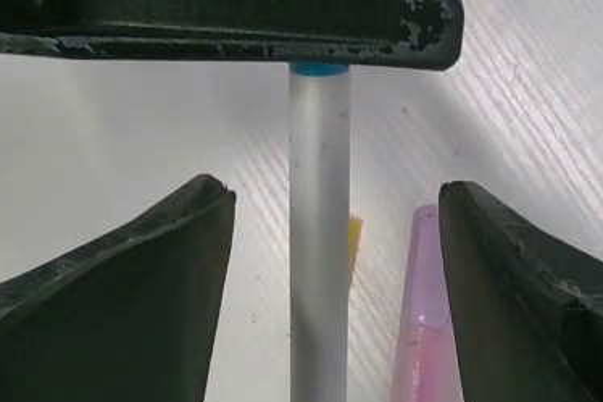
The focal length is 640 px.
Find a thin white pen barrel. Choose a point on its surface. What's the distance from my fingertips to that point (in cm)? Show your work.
Where the fingertips would meet: pixel (333, 191), depth ≈ 14.9 cm
Thin white pen barrel: pixel (321, 99), depth ≈ 12.1 cm
Ahead = object depth − fingertip depth = 12.1 − 14.9 = -2.8 cm
Right of the fingertips ≈ -0.2 cm
Down from the fingertips ≈ -2.1 cm
Straight-line distance = √(ahead² + right² + down²) = √((-2.8)² + (-0.2)² + (-2.1)²) = 3.5 cm
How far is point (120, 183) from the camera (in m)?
0.30
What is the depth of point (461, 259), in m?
0.12
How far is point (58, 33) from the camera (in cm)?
10.6
